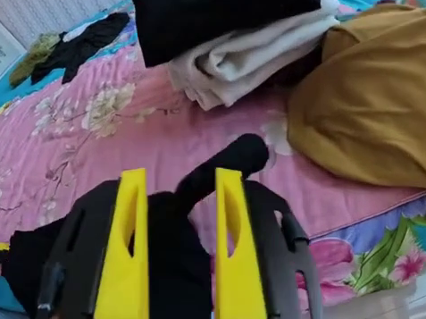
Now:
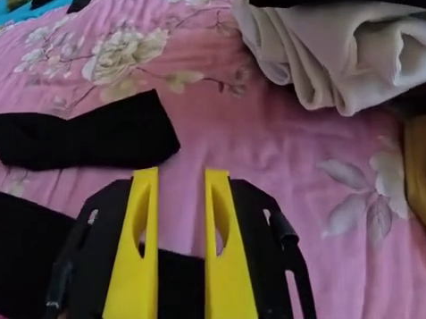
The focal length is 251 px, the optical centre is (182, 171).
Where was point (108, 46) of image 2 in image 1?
[96, 103]
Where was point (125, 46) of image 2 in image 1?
[107, 100]
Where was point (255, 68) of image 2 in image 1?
[184, 94]
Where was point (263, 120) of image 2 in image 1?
[190, 124]
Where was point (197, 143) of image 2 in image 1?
[153, 151]
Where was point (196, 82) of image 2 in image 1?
[151, 114]
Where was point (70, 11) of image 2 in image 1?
[64, 81]
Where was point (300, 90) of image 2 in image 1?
[199, 100]
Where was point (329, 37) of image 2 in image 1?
[185, 70]
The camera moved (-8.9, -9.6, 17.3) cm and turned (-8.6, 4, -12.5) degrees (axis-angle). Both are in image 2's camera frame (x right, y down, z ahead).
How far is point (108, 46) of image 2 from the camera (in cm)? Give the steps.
In image 1: (96, 103)
Lens distortion: too large to triangulate
Depth ≈ 48.6 cm
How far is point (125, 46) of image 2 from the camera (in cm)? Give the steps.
In image 1: (107, 100)
Lens distortion: too large to triangulate
Depth ≈ 46.8 cm
